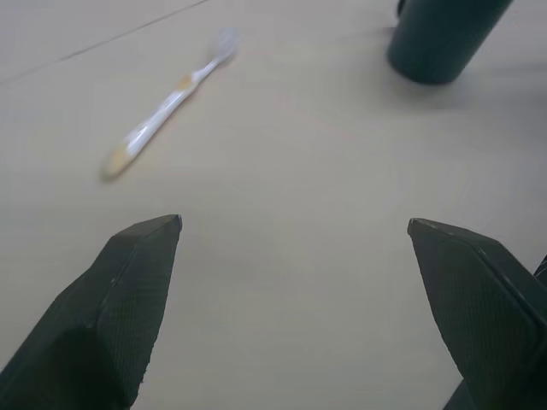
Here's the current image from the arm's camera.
The camera sees the spot at pixel (144,347) at a depth of 7.1 cm.
From the viewpoint of this photo, the spot at pixel (470,291) is 7.0 cm away.
The spot at pixel (162,235) is at a depth of 8.7 cm.
Measured from the camera, the closer of the spot at pixel (449,300) and the spot at pixel (130,136) is the spot at pixel (449,300).
From the spot at pixel (162,235) to the spot at pixel (453,307) it is 7.2 cm.
The camera is separated from the spot at pixel (453,307) by 7.5 cm.
The segment joining the spot at pixel (144,347) and the spot at pixel (470,291) has a length of 7.0 cm.
As the crow flies, the spot at pixel (97,186) to the spot at pixel (449,300) is 23.8 cm.
